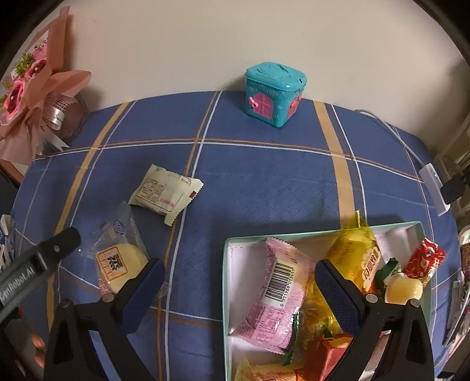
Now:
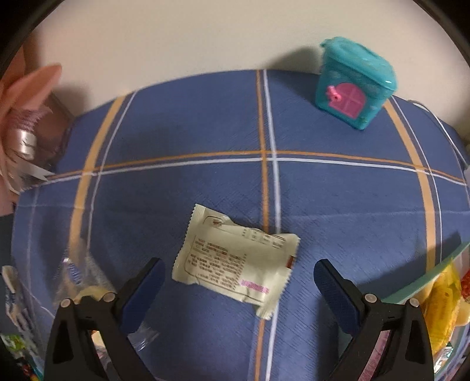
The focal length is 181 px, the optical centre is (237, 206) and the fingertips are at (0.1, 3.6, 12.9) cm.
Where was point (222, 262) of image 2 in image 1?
[154, 188]
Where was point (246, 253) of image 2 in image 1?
[166, 183]
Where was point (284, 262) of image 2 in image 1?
[187, 192]
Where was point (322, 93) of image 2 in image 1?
[247, 103]
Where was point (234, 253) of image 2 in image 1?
[160, 183]
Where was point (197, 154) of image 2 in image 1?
[160, 139]
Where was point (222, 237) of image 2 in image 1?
[157, 175]
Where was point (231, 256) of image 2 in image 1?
[159, 185]
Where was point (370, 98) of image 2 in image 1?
[274, 100]
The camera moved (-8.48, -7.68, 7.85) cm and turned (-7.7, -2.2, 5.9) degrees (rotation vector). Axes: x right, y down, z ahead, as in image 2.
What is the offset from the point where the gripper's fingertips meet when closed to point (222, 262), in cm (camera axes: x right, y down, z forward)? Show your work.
Same point in image 1: (154, 188)
Lens distortion: small
Without the rotation = (154, 188) rotated by (7.7, 2.2, -5.9) degrees = (158, 172)
Disparity in y = 172 - 262 = -90 px
Pixels from centre = 172 - 206 = -34 px
Depth = (focal length * move down - pixels from centre * move ahead) / disparity = (181 * (-7.68) - (-34) * 7.85) / (-90) = (-1390.08 - (-266.9)) / (-90) = -1123.18 / (-90) = 12.5 cm
Right of the camera ~ -1.1 cm
Down from the camera ~ 4.0 cm
Offset = (right, down, depth) - fingertips = (-1.1, 4.0, 12.5) - (0.1, 3.6, 12.9) = (-1.2, 0.4, -0.4) cm
Between the fingers? yes
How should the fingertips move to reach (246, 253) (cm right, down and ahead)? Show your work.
Same point in image 1: (166, 183)
Lens distortion: small
Without the rotation = (166, 183) rotated by (7.7, 2.2, -5.9) degrees = (169, 166)
Disparity in y = 166 - 253 = -87 px
Pixels from centre = 166 - 206 = -40 px
Depth = (focal length * move down - pixels from centre * move ahead) / disparity = (181 * (-7.68) - (-40) * 7.85) / (-87) = (-1390.08 - (-314)) / (-87) = -1076.08 / (-87) = 12.4 cm
Right of the camera ~ 0.6 cm
Down from the camera ~ 3.4 cm
Offset = (right, down, depth) - fingertips = (0.6, 3.4, 12.4) - (0.1, 3.6, 12.9) = (0.5, -0.2, -0.5) cm
Between the fingers? yes
